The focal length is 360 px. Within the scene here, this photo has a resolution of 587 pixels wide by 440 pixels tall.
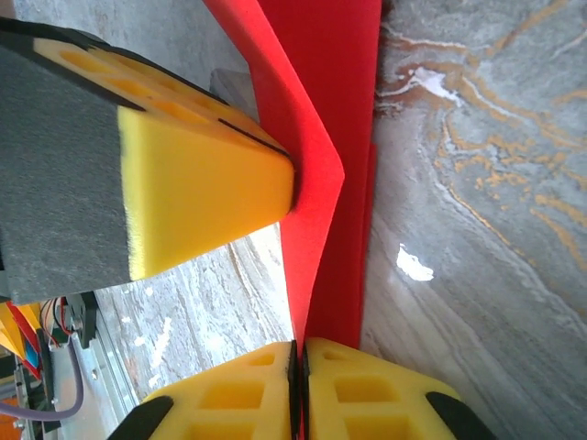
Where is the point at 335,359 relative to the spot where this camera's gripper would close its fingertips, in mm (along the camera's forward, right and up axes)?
(-15, 8, 5)

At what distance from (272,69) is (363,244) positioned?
48 millimetres

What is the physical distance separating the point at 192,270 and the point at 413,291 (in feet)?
0.352

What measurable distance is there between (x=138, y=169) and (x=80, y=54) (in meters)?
0.035

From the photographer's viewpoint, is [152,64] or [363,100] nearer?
[363,100]

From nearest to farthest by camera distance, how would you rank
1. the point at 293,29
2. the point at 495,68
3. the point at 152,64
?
the point at 495,68, the point at 293,29, the point at 152,64

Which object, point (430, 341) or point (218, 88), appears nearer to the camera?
point (430, 341)

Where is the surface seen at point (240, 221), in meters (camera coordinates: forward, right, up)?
(0.081, -0.012, 0.000)

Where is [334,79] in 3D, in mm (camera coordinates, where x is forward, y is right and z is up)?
(77, 8, 30)

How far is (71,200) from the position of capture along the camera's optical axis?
70mm

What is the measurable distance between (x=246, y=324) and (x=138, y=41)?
0.476ft

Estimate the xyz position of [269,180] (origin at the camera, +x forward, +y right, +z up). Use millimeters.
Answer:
(82, -6, 9)

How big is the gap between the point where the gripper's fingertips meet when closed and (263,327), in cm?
2.8

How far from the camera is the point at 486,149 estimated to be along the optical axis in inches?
2.39

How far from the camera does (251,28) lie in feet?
0.296

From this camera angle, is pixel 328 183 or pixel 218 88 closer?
pixel 328 183

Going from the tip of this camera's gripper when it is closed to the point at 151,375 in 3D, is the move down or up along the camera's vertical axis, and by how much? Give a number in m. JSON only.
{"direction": "down", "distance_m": 0.060}

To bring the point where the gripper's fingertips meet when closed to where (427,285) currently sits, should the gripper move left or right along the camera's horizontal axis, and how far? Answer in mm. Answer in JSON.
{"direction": "right", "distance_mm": 26}

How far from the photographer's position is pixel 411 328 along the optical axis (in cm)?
7.6

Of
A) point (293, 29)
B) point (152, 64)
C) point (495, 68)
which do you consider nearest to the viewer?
point (495, 68)

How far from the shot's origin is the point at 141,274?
0.245ft

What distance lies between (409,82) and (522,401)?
6.1 cm

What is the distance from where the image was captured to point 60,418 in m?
0.325

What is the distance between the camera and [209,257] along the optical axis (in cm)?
14.3

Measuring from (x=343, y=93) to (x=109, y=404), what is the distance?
35.8 centimetres

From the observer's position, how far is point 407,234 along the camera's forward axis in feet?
0.243

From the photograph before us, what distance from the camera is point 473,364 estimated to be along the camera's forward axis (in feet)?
0.219
